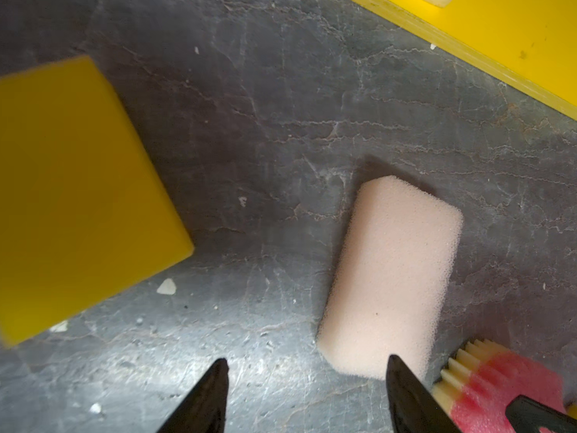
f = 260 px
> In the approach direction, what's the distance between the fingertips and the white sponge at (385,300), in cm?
5.9
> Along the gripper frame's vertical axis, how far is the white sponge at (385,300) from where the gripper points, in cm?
down 2.2
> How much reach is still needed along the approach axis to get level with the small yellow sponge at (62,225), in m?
0.029
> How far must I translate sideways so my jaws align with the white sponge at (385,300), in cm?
right 4.9
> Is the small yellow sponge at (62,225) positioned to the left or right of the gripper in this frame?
left
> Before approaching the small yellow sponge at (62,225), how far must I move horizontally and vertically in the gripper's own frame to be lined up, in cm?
left 9.4; up 4.2
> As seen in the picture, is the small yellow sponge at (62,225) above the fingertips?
yes
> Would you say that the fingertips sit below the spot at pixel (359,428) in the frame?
no
